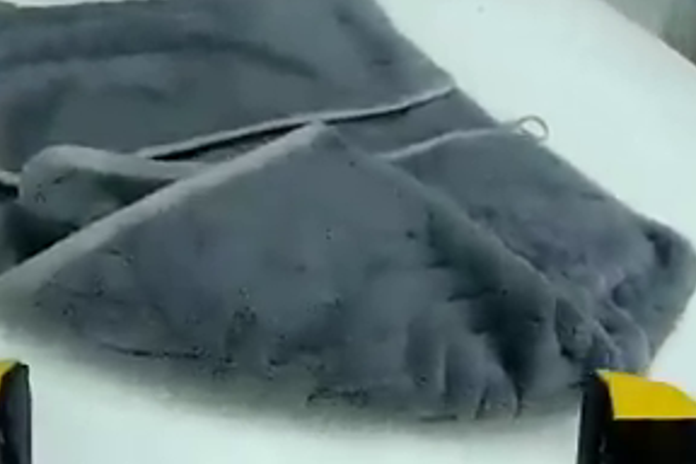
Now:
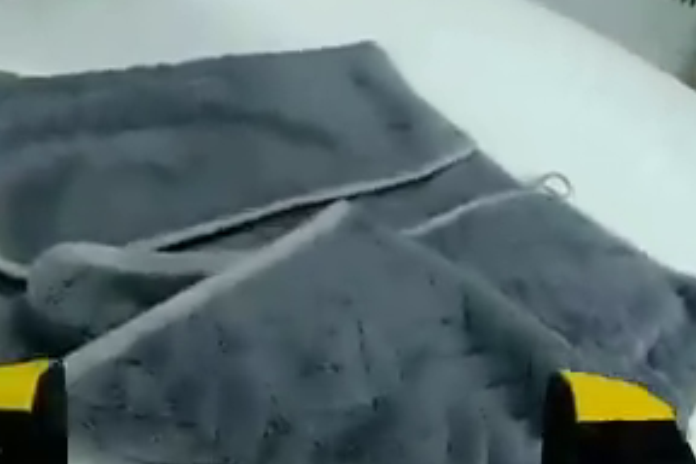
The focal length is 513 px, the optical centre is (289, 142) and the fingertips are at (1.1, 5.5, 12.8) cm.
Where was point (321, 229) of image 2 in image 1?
[295, 145]
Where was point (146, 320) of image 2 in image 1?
[127, 213]
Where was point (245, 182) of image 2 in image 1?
[229, 105]
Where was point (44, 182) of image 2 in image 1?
[37, 104]
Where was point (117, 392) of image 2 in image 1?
[96, 280]
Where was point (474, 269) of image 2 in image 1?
[444, 193]
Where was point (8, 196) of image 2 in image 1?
[3, 117]
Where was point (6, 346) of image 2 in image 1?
out of view
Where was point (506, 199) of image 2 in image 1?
[481, 135]
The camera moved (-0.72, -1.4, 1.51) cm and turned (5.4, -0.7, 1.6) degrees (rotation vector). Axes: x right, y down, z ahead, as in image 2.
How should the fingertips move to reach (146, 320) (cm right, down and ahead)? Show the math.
In image 1: (127, 213)
Lens distortion: too large to triangulate
Depth ≈ 15.0 cm
Right of the camera ≈ -4.5 cm
Down from the camera ≈ 5.6 cm
From the fingertips = (right, down, depth) − fingertips = (-4.5, 5.6, 15.0) − (1.1, 5.5, 12.8) = (-5.6, 0.1, 2.2) cm
Between the fingers? no
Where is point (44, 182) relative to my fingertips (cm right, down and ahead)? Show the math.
In image 1: (37, 104)
Lens distortion: too large to triangulate
Depth ≈ 21.9 cm
Right of the camera ≈ -11.4 cm
Down from the camera ≈ 1.9 cm
From the fingertips = (right, down, depth) − fingertips = (-11.4, 1.9, 21.9) − (1.1, 5.5, 12.8) = (-12.5, -3.6, 9.1) cm
Between the fingers? no
